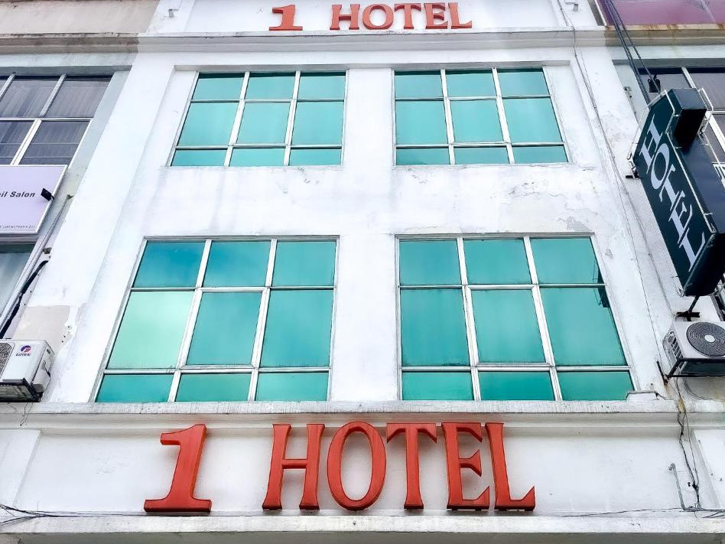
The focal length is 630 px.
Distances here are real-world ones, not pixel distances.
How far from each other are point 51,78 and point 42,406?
7.17 metres

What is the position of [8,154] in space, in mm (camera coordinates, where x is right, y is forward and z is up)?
(-5761, 10351, 1906)

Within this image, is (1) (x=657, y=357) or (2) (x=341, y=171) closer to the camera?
(1) (x=657, y=357)

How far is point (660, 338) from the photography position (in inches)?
294

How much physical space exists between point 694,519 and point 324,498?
3.56 meters

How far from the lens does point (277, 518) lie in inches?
242

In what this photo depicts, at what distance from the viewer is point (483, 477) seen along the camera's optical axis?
21.5ft

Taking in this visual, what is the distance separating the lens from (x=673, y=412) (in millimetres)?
6686

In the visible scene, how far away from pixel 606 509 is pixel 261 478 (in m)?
3.51

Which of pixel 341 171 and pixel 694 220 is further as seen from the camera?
pixel 341 171

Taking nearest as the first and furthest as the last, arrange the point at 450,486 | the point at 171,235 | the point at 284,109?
1. the point at 450,486
2. the point at 171,235
3. the point at 284,109

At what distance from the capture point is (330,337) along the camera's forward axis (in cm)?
781

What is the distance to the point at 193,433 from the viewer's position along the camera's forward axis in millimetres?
6766

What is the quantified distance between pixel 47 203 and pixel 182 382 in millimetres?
3932

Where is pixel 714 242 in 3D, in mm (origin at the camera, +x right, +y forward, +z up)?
(3736, 6687, 316)

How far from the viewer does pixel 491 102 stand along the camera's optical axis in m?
10.5

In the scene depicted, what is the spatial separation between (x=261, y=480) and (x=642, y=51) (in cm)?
969

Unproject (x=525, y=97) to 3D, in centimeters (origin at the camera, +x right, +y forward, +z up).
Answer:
(273, 1059, 292)

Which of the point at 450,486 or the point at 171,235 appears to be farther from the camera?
the point at 171,235

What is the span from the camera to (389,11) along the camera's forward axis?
39.9ft

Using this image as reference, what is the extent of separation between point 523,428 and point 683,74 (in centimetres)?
772

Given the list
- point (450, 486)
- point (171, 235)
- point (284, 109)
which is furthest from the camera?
point (284, 109)

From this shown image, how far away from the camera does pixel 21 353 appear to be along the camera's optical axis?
721 centimetres
